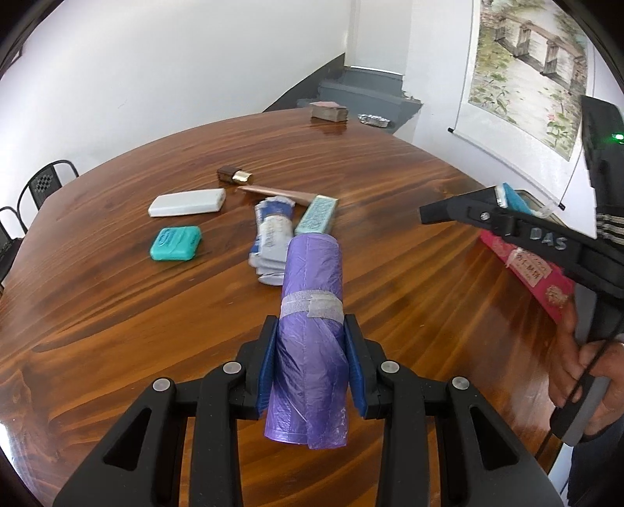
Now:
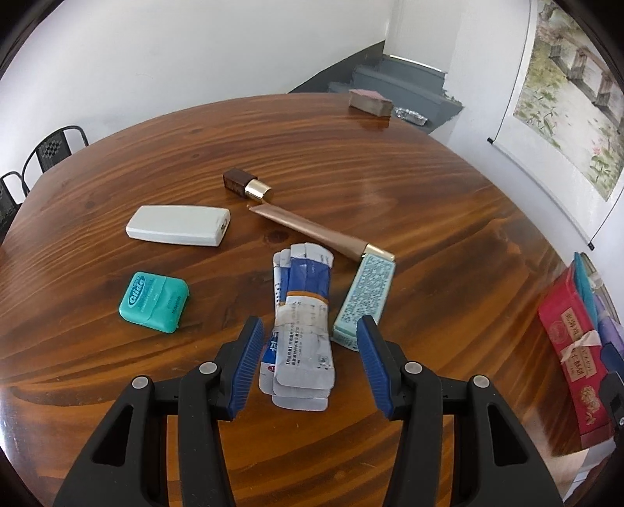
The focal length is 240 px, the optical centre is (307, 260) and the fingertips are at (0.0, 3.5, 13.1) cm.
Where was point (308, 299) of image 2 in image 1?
[278, 217]
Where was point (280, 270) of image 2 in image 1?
[261, 209]
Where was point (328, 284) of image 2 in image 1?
[291, 213]
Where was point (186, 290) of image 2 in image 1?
[200, 232]
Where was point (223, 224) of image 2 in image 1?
[221, 197]
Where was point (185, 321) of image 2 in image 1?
[199, 252]
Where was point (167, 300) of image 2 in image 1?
[187, 237]
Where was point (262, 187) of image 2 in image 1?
[245, 174]
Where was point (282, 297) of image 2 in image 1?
[262, 220]
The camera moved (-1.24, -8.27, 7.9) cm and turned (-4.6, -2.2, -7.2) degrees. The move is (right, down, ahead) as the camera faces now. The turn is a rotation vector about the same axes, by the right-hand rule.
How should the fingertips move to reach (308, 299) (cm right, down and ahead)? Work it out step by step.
Same point in image 1: (278, 217)
Lens distortion: small
Corrected for the turn = (278, 217) rotated by (4.6, 2.2, 7.2) degrees = (294, 194)
Shift in y = 194 - 299 = -105 px
Pixels from centre = 194 - 260 = -66 px
Depth = (focal length * move down - pixels from centre * move ahead) / shift = (240 * (-8.27) - (-66) * 7.9) / (-105) = (-1984.8 - (-521.4)) / (-105) = -1463.4 / (-105) = 13.9 cm
Right of the camera = (x - centre x) * depth / focal length = (308 - 307) * 13.9 / 240 = 0.1 cm
Down from the camera = (y - centre y) * depth / focal length = (299 - 260) * 13.9 / 240 = 2.3 cm
Offset = (right, down, depth) - fingertips = (0.1, 2.3, 13.9) - (0.0, 3.5, 13.1) = (0.1, -1.2, 0.8) cm
Between the fingers? maybe
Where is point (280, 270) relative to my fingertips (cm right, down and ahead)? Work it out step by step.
Same point in image 1: (261, 209)
Lens distortion: small
Corrected for the turn = (261, 209) rotated by (4.6, 2.2, 7.2) degrees = (278, 184)
Shift in y = 184 - 270 = -86 px
Pixels from centre = 184 - 260 = -76 px
Depth = (focal length * move down - pixels from centre * move ahead) / shift = (240 * (-8.27) - (-76) * 7.9) / (-86) = (-1984.8 - (-600.4)) / (-86) = -1384.4 / (-86) = 16.1 cm
Right of the camera = (x - centre x) * depth / focal length = (280 - 307) * 16.1 / 240 = -1.8 cm
Down from the camera = (y - centre y) * depth / focal length = (270 - 260) * 16.1 / 240 = 0.7 cm
Offset = (right, down, depth) - fingertips = (-1.8, 0.7, 16.1) - (0.0, 3.5, 13.1) = (-1.8, -2.8, 3.0) cm
Between the fingers? no
